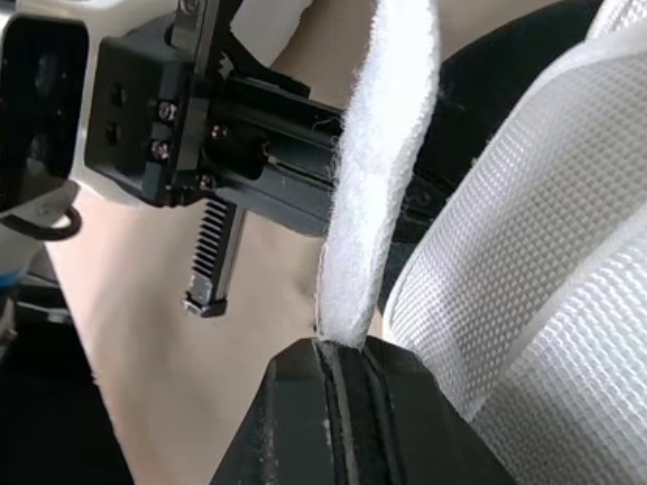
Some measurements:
Of the spot at (239,83) and the spot at (356,346), which is a longer way from the camera? Tell me briefly.
=> The spot at (239,83), I'd say.
Of the spot at (370,226) and the spot at (136,272), which is a longer way from the camera? Tell me briefly.
=> The spot at (136,272), I'd say.
Could you check if the spot at (445,323) is closer to the camera than 5.8cm?
=> No
Distance of the spot at (579,203) relative to the spot at (445,323), in cm? Tell me briefly.
=> 2.9cm or so.
camera to the spot at (646,92) distance pls
(Unit: cm) Tell me briefly.
=> Maybe 8.9cm.
